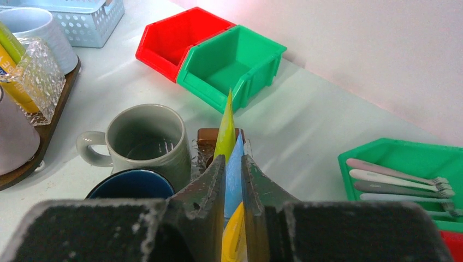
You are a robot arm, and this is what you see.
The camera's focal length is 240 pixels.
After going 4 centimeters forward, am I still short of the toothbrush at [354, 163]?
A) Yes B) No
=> A
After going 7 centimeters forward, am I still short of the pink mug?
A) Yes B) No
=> A
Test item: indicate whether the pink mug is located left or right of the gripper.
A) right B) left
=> B
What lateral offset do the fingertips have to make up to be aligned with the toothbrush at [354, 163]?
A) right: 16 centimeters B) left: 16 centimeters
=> A
